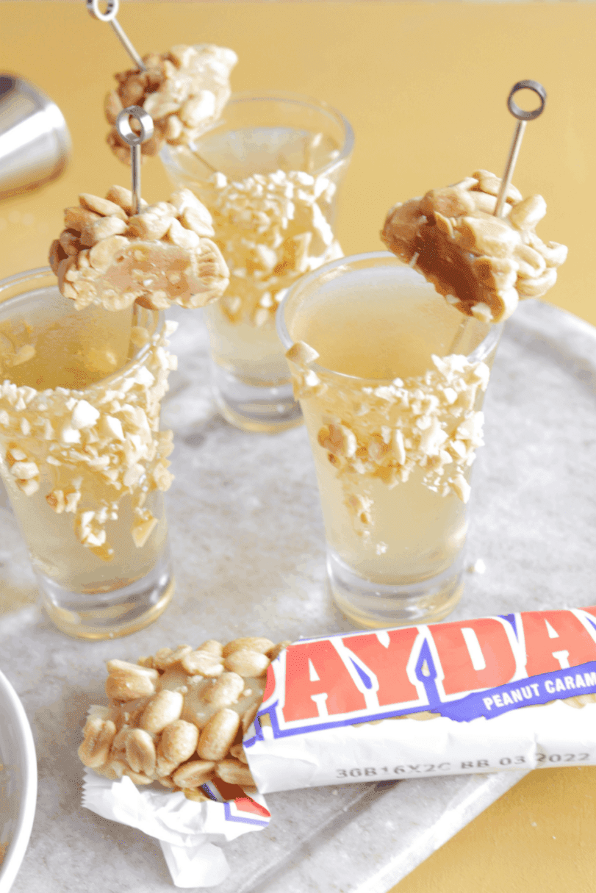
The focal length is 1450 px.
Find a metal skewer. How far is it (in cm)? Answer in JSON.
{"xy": [508, 166], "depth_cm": 32.0}
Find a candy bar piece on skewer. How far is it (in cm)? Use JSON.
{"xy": [475, 245], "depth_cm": 32.0}
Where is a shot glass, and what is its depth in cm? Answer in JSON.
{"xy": [389, 431], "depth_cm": 34.0}
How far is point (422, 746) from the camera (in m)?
0.338
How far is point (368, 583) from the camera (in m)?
0.383
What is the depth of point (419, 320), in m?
0.368
